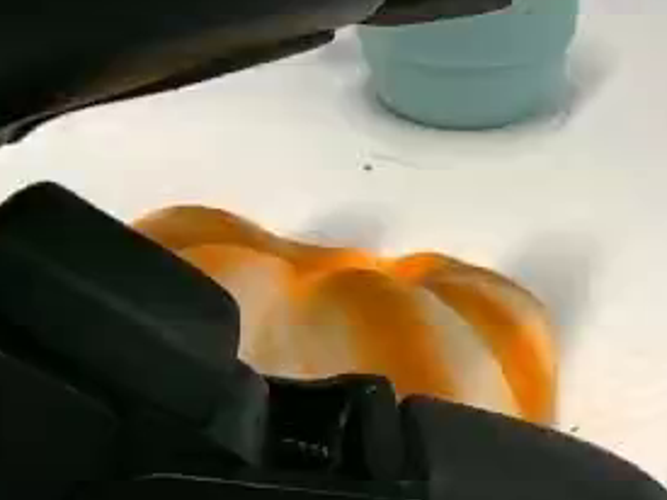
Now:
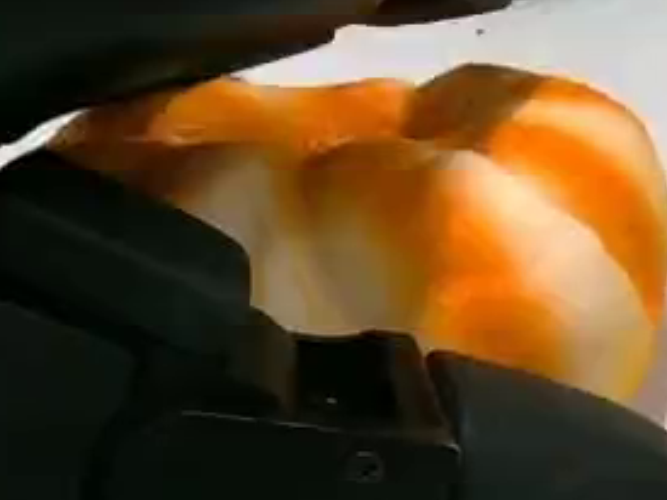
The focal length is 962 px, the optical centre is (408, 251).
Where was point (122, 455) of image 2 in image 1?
on the gripper
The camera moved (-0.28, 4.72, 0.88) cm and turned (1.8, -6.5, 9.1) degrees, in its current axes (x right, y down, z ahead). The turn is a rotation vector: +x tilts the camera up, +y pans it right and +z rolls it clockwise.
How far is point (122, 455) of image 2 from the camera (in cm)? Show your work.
Match in image 1: it moves with the camera, so can't triangulate
Depth ≈ 7.6 cm
